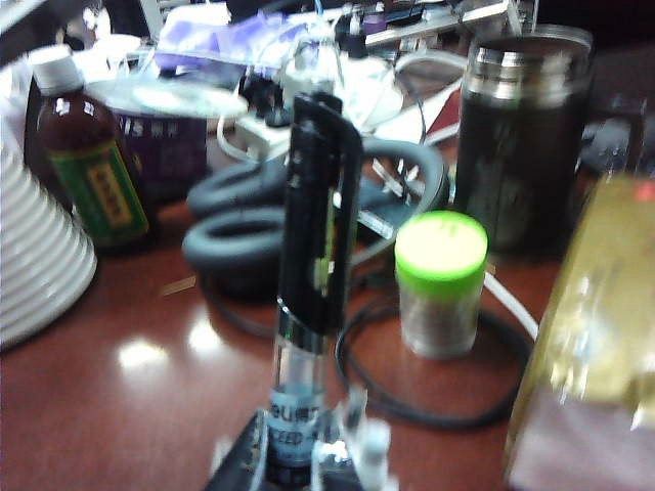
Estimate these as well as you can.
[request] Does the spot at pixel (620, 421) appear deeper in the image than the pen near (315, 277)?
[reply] Yep.
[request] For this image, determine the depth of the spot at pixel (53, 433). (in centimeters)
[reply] In this image, the depth of the spot at pixel (53, 433) is roughly 28.0 centimeters.
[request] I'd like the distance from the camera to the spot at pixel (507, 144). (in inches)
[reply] From the viewpoint of this photo, the spot at pixel (507, 144) is 12.1 inches away.
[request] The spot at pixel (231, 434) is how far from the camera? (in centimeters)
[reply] The spot at pixel (231, 434) is at a depth of 26.8 centimeters.
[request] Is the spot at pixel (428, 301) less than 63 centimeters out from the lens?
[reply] Yep.
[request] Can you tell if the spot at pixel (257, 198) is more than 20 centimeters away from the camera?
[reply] Yep.
